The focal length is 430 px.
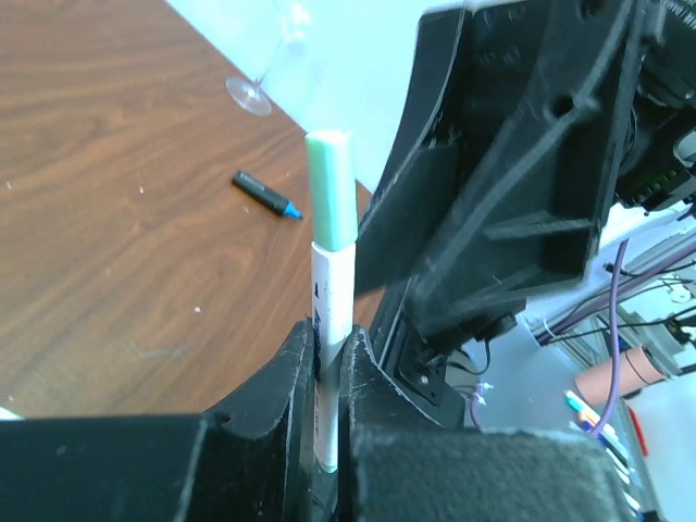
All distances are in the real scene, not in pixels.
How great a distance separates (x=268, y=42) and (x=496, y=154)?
69.6cm

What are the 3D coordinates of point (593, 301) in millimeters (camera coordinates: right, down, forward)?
(428, 67, 756)

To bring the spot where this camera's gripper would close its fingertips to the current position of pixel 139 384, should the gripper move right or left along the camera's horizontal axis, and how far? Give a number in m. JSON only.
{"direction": "left", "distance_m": 0.149}

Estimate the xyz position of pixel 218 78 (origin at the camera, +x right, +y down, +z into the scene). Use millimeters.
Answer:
(-209, -283, 643)

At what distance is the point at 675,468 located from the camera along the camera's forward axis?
2.174m

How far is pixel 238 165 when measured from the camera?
1.792 feet

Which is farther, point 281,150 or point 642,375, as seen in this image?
point 642,375

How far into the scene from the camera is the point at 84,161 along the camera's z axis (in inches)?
15.46

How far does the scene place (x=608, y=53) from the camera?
123mm

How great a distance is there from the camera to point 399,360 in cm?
50.5

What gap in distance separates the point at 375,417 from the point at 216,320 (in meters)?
0.336

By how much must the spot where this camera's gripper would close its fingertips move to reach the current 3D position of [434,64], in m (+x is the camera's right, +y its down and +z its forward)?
(0.040, -0.105, 0.021)

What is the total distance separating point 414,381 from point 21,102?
487 mm

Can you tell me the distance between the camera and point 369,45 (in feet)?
2.266

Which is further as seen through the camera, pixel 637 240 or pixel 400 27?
pixel 637 240

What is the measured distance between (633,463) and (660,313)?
0.698m

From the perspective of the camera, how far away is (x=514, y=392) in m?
0.640

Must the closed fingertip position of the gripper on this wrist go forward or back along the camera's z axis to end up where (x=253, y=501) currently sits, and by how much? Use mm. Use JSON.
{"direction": "back", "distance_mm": 91}

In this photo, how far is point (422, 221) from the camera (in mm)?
180

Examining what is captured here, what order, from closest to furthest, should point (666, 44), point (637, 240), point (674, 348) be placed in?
point (666, 44) → point (637, 240) → point (674, 348)

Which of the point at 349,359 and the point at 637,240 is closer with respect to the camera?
the point at 349,359

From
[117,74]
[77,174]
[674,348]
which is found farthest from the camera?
[674,348]

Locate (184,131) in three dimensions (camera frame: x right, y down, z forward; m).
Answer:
(-0.209, -0.163, 0.516)

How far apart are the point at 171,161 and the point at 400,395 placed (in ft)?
1.503

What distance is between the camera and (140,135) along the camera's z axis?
1.515 feet

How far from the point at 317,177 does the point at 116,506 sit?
88 mm

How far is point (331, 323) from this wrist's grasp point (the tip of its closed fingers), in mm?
23
